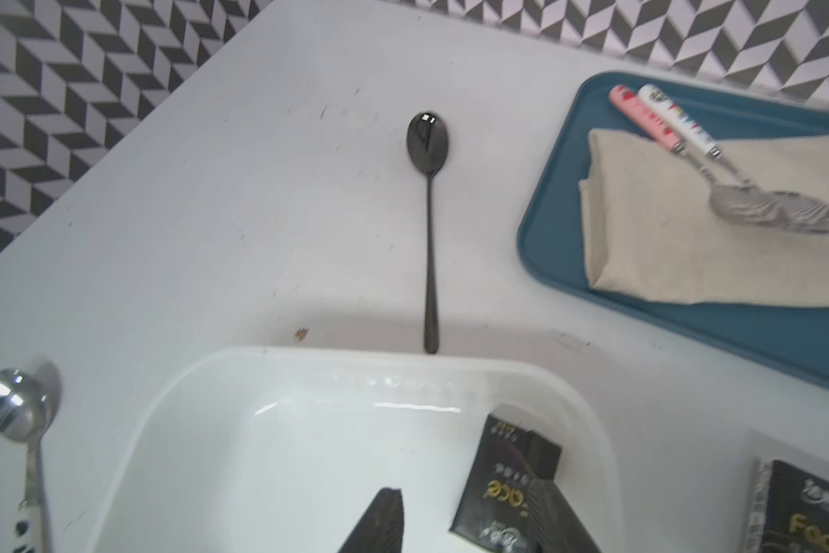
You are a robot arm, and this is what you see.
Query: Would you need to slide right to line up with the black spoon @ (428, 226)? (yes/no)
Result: no
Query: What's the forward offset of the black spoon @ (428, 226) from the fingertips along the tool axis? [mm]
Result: 212 mm
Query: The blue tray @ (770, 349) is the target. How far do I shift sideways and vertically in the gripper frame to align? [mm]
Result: right: 211 mm; down: 32 mm
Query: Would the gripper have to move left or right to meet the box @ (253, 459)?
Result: left
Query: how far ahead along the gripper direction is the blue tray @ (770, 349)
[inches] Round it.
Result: 5 in
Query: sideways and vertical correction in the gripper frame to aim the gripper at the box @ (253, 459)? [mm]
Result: left: 128 mm; down: 100 mm
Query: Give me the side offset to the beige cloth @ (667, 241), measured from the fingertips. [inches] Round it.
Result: right: 6 in
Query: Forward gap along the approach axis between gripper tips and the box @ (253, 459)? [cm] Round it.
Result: 9 cm
